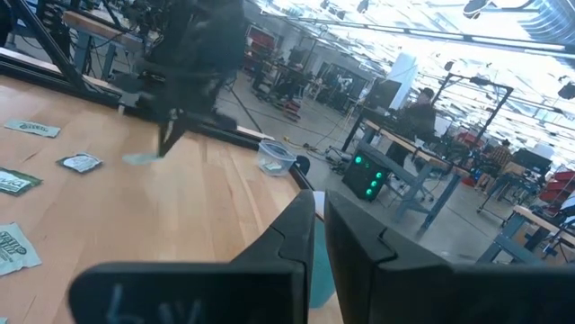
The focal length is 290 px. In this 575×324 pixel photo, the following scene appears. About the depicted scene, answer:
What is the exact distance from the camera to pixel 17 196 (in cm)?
32.0

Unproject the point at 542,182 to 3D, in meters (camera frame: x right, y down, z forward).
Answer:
(3.694, 0.297, 4.146)

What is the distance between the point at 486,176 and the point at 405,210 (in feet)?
6.189

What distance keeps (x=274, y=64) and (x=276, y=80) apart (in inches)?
11.31

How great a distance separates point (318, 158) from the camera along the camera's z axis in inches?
165.64

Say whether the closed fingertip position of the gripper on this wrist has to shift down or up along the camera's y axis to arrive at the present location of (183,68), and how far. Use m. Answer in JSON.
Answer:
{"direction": "up", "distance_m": 0.135}

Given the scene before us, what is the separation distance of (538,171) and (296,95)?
12.723 feet

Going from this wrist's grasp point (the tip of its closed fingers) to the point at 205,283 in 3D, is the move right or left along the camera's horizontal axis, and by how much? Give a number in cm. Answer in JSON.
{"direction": "left", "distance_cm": 2.0}

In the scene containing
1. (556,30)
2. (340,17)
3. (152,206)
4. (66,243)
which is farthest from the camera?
(340,17)

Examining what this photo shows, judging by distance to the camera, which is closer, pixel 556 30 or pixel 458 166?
pixel 458 166

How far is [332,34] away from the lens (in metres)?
5.068

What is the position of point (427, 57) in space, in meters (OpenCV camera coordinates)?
(2.274, -1.674, 4.650)

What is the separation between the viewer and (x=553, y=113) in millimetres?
4191

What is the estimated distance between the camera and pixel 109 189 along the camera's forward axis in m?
0.400

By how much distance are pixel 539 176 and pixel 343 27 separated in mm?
3787

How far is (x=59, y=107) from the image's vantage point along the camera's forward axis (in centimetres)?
55.0

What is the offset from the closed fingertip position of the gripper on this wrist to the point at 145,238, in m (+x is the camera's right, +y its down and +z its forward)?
(-0.177, 0.074, 0.237)

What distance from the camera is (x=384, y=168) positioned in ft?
11.145

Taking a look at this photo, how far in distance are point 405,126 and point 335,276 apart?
12.546ft

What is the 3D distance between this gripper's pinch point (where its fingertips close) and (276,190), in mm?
529

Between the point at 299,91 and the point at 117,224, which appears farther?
the point at 299,91

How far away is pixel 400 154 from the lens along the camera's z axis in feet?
11.378

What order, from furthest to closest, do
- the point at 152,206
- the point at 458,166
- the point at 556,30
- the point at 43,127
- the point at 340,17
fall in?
the point at 340,17
the point at 556,30
the point at 458,166
the point at 43,127
the point at 152,206

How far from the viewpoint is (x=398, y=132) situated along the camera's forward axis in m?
3.504

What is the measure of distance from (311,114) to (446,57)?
2312 millimetres

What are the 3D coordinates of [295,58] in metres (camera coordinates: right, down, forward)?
(0.171, -1.844, 5.201)

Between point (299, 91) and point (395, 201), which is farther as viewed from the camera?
point (299, 91)
